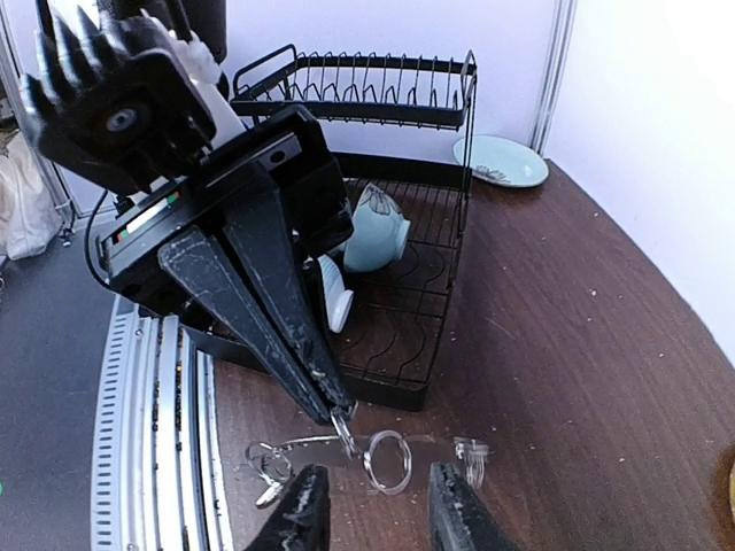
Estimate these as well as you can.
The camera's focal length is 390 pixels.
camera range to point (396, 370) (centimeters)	41
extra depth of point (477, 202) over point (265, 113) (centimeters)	26
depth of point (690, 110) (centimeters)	42
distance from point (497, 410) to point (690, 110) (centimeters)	53
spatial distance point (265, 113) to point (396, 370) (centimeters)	31
